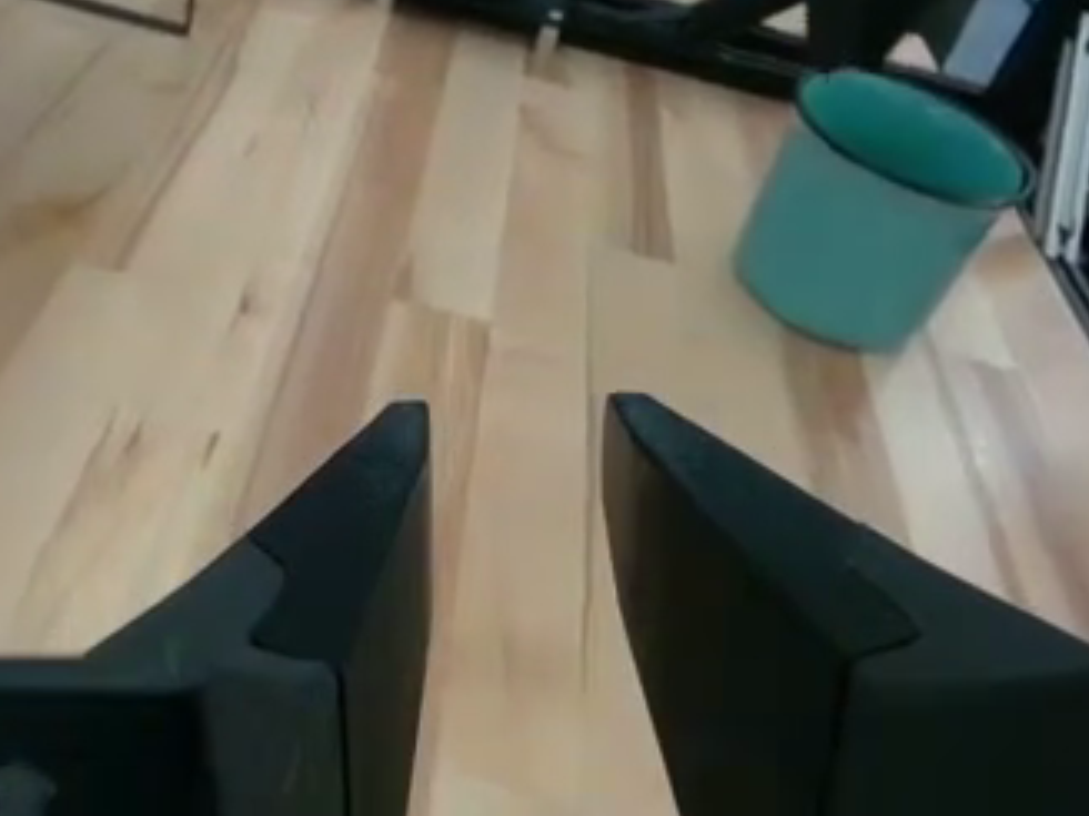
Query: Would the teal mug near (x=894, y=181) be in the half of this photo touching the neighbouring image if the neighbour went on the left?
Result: No
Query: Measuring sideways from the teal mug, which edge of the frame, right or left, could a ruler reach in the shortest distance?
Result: Right
